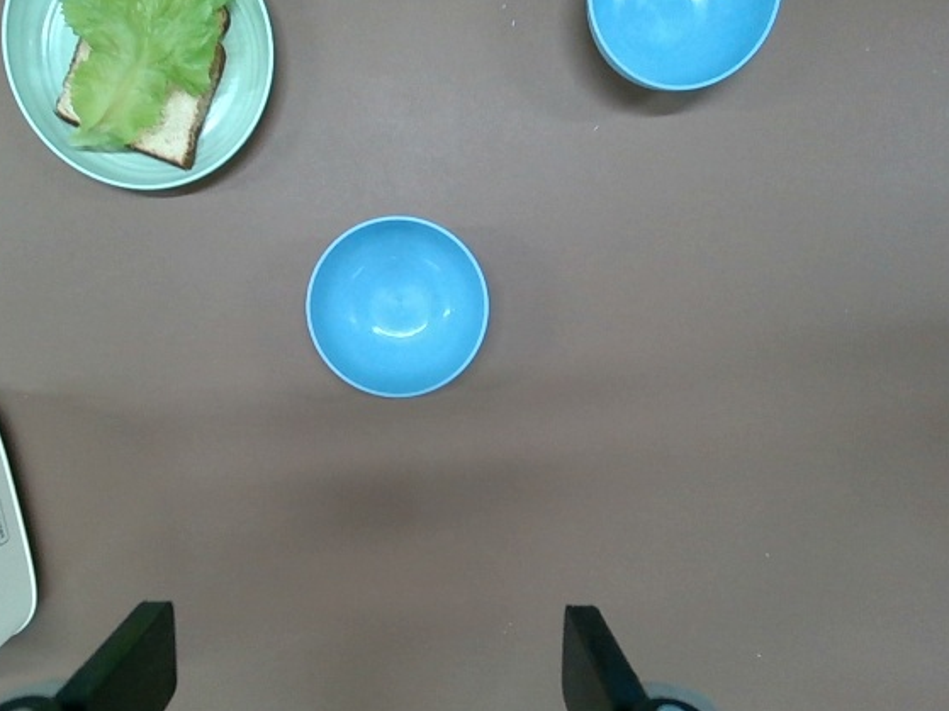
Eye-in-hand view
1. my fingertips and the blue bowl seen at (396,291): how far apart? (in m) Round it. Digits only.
0.38
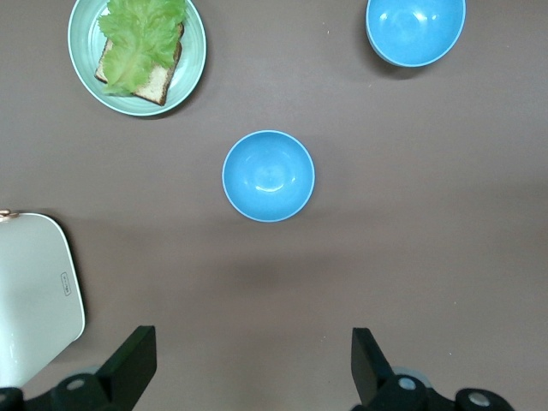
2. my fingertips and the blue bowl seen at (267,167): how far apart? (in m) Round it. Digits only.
0.37
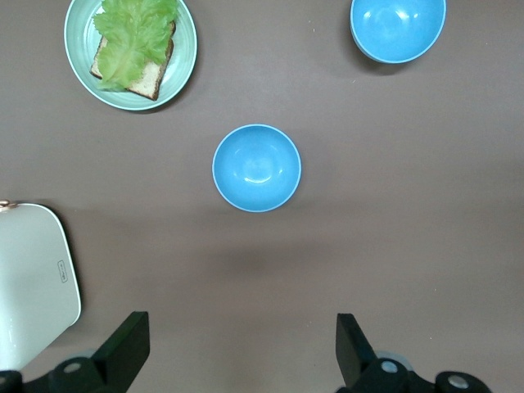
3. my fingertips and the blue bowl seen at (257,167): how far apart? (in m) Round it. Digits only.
0.37
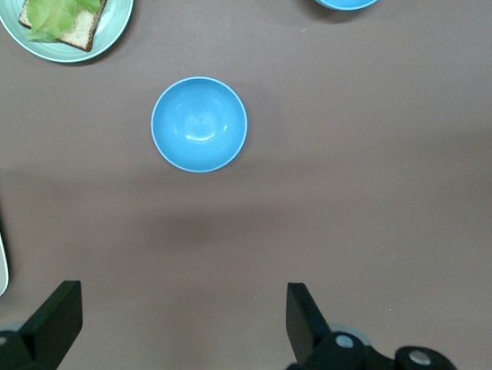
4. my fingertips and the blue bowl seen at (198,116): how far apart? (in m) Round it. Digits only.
0.38
